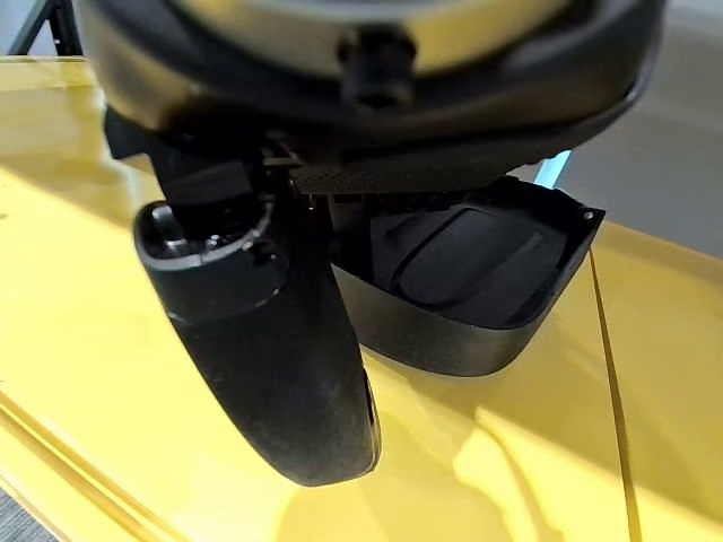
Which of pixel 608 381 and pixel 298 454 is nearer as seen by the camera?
pixel 298 454

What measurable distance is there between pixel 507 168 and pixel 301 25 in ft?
0.137

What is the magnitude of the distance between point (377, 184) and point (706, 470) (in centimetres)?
20.1

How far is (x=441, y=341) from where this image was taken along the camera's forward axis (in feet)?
0.469

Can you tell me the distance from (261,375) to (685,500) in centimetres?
18.1

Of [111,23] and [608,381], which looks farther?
[608,381]

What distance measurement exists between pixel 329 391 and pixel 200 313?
0.102 ft

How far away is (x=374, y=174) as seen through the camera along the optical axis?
6.3 centimetres

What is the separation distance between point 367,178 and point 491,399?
5.20 inches

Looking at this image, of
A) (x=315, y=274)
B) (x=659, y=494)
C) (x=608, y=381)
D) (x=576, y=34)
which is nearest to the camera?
(x=576, y=34)

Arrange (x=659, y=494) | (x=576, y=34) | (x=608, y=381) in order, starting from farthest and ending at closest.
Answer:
(x=608, y=381)
(x=659, y=494)
(x=576, y=34)

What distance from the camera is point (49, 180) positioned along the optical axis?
0.252m

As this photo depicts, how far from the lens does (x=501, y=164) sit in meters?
0.061

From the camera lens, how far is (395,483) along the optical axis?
12.1cm

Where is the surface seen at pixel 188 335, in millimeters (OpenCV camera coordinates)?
(-32, 10, 62)

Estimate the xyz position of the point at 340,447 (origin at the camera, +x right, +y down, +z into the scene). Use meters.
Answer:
(-0.005, 0.039, 0.079)

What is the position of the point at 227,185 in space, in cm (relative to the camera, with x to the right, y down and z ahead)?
(-2.3, -1.6, 5.7)

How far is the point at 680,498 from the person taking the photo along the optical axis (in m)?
0.136

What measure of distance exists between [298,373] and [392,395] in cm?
9.0

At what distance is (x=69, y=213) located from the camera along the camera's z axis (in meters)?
0.224

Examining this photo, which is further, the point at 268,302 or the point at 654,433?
the point at 654,433

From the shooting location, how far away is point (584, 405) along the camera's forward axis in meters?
0.166

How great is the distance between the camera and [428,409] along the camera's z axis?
148mm
